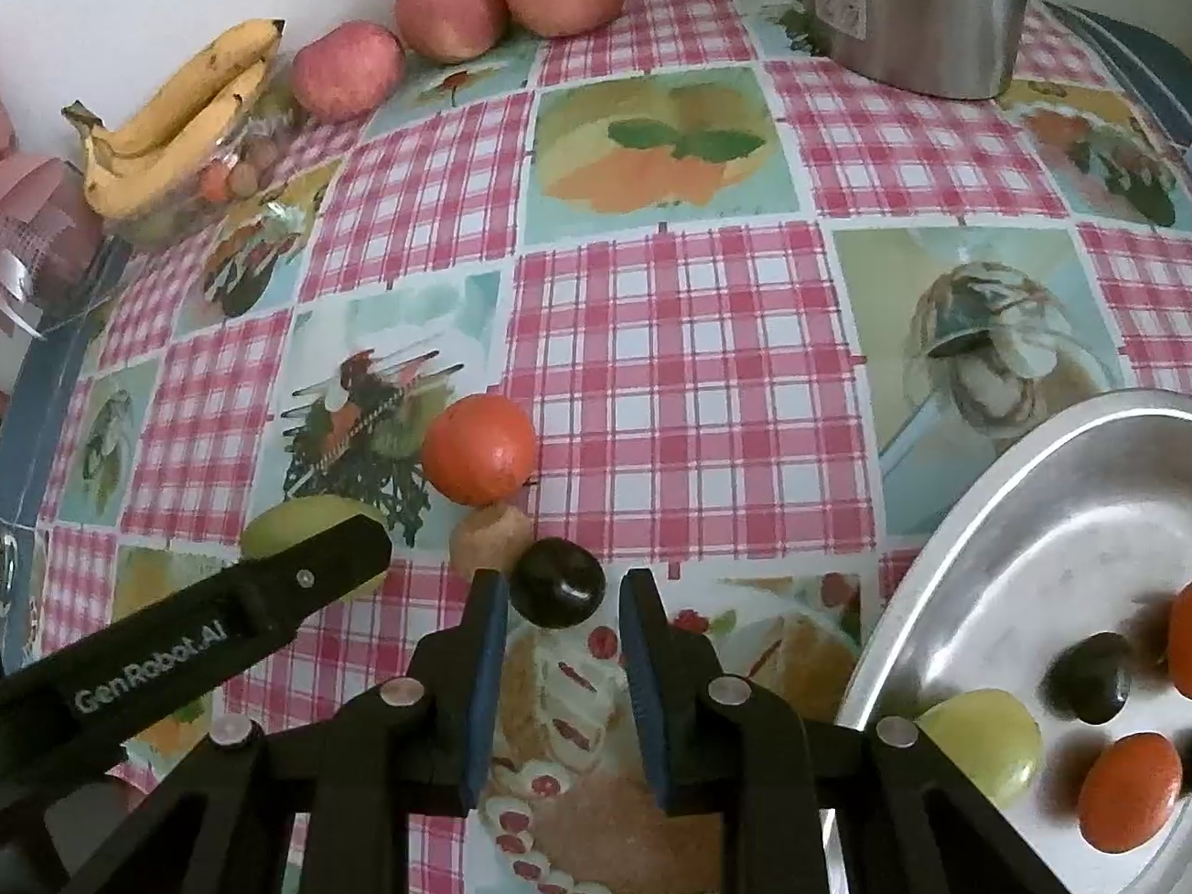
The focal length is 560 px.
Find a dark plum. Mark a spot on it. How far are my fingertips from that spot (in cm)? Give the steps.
Where the fingertips would meet: at (561, 597), depth ≈ 12.9 cm
Dark plum: at (556, 580), depth ≈ 15.1 cm
Forward = object depth - fingertip depth = 15.1 - 12.9 = 2.2 cm
Right of the fingertips ≈ -0.1 cm
Down from the fingertips ≈ 0.1 cm
Straight-line distance = √(forward² + right² + down²) = √(2.2² + (-0.1)² + 0.1²) = 2.2 cm
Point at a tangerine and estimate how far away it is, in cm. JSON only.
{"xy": [479, 448], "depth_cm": 16.3}
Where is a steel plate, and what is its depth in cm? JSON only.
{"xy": [1016, 508], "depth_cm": 11.2}
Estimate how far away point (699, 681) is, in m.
0.084
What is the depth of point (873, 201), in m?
0.180
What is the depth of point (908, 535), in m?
0.141
